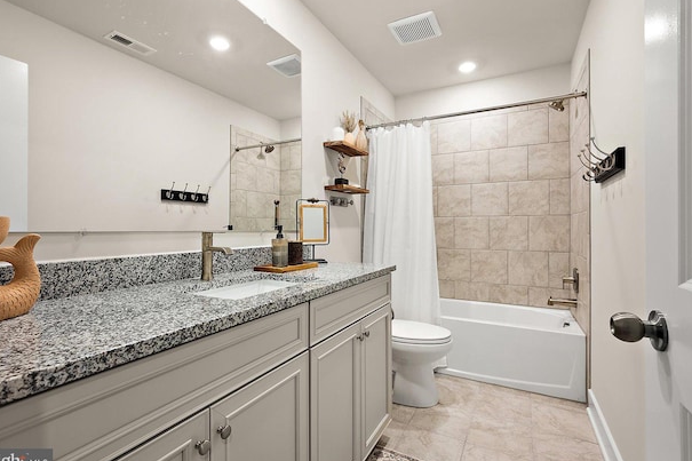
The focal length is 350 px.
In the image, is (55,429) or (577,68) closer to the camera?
(55,429)

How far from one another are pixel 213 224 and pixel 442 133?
2608mm

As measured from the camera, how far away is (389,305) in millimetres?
1885

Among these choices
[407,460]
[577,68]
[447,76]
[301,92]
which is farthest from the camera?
[447,76]

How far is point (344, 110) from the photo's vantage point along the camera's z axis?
264 cm

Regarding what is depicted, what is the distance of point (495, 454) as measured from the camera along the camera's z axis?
1.79m

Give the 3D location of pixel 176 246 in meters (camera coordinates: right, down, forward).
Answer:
(-0.69, 0.07, 1.42)

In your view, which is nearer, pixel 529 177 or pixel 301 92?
pixel 301 92

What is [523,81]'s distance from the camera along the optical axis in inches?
124

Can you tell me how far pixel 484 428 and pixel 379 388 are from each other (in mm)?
776

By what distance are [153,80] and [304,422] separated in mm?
1365

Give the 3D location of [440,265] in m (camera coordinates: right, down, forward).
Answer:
(0.93, 0.35, 3.47)

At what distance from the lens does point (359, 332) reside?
5.05 ft

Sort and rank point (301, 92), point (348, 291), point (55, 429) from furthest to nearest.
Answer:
point (301, 92) → point (348, 291) → point (55, 429)

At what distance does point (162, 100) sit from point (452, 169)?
2.70 m

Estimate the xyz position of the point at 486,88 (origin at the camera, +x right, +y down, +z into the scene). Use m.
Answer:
(1.30, -1.32, 3.28)

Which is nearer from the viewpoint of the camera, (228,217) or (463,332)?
(228,217)

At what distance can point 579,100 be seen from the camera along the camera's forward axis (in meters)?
2.54

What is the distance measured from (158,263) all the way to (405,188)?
1.90 metres

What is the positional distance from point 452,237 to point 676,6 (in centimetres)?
295

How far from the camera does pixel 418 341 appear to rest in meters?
2.18

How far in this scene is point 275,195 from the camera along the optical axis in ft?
6.46

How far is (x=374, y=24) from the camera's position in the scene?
94.4 inches
